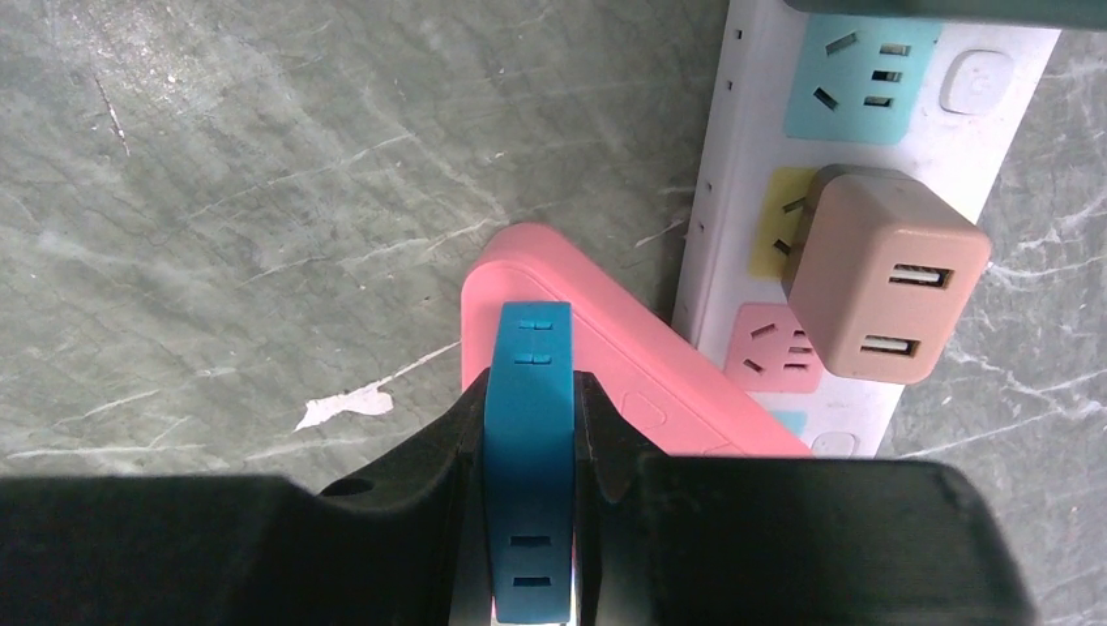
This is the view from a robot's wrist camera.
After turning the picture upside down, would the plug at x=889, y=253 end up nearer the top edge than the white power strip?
Yes.
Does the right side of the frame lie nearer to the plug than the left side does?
Yes.
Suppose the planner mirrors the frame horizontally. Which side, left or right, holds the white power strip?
Left.
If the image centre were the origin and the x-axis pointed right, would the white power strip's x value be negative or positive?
Positive.
